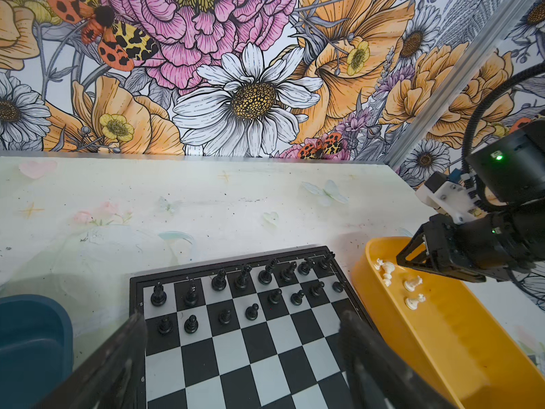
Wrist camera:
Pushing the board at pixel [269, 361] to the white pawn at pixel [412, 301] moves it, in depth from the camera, farther
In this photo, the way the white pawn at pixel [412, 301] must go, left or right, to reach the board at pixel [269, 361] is left.
